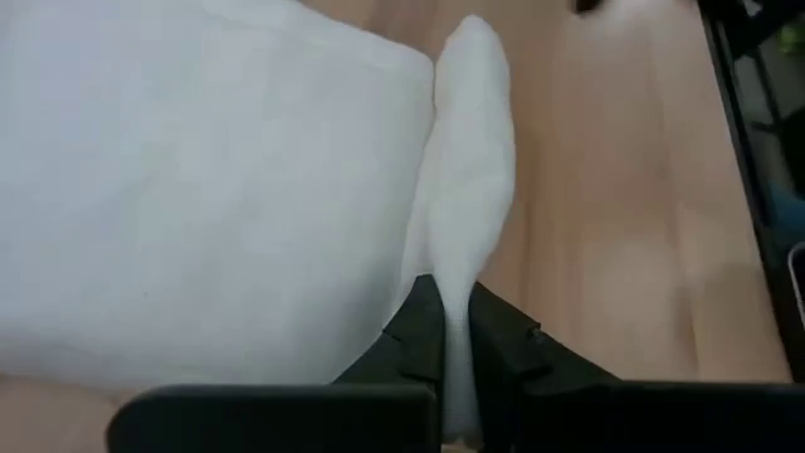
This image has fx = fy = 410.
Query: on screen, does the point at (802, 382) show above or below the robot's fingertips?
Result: Below.
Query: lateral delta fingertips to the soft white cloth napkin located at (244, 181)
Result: 2 inches to the left.
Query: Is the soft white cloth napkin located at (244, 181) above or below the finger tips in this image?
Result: Above.
